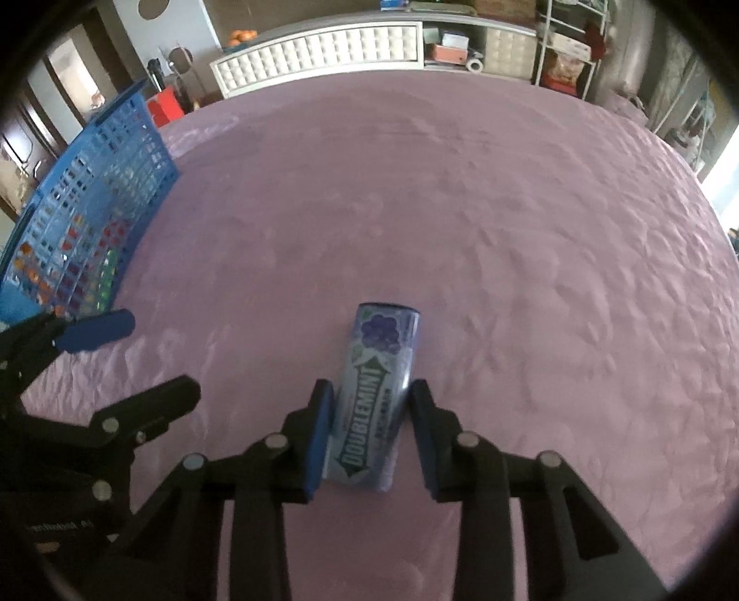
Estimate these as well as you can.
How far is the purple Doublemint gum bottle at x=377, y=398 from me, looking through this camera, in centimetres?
11.8 cm.
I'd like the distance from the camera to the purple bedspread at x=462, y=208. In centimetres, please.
17.8 cm.
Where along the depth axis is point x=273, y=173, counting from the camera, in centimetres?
21.8 cm.
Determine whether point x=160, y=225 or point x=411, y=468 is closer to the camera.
Point x=411, y=468.
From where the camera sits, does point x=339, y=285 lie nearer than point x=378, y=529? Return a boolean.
False
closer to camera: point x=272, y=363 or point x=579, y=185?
Point x=272, y=363.
